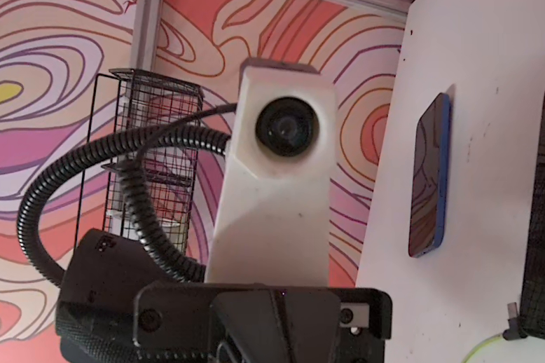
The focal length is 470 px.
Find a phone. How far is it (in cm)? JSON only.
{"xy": [435, 124], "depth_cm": 48.1}
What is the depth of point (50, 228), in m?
0.70
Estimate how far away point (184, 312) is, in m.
0.17
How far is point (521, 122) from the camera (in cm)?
33.7
